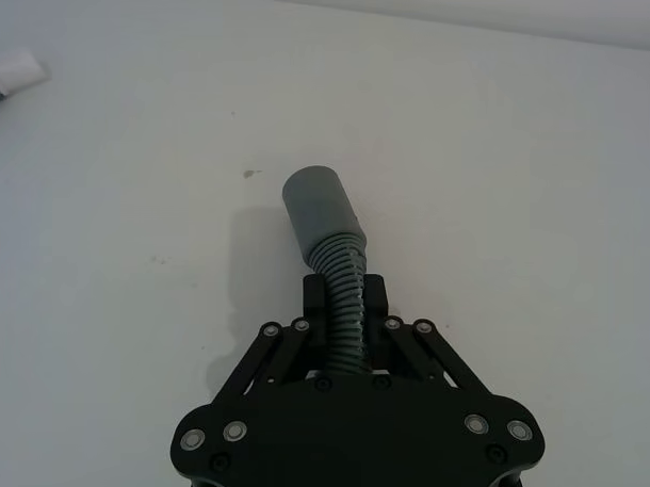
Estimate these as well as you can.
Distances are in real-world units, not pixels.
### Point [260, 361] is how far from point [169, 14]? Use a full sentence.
Measured in 3D, the distance from point [169, 14] to point [260, 361] is 28.7 centimeters.

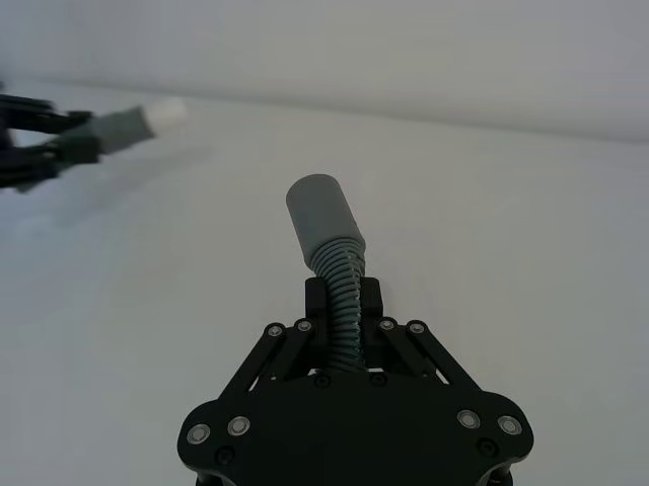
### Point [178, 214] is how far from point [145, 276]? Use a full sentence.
Measured in 3D, the distance from point [145, 276] to point [178, 214] is 6.5 centimeters.

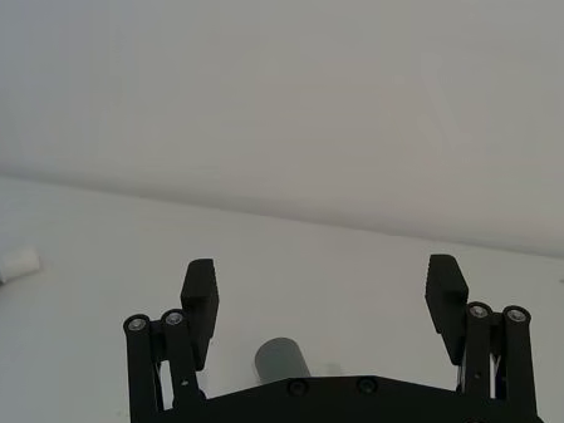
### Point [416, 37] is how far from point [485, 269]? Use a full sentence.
Measured in 3D, the distance from point [485, 269] to point [416, 37] is 20.0 centimeters.

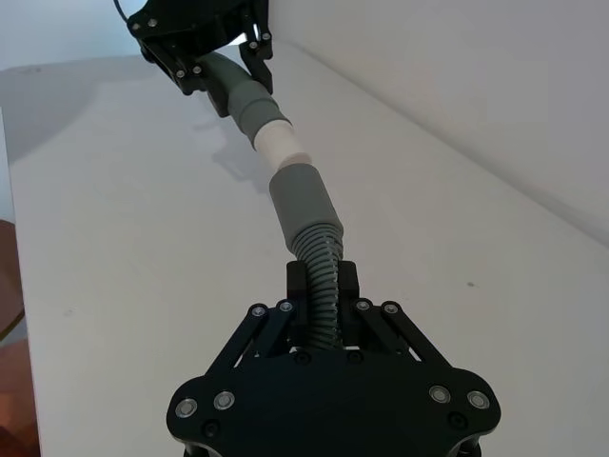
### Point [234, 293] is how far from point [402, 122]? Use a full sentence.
Measured in 3D, the distance from point [402, 122] to point [234, 293] is 36.9 centimeters.

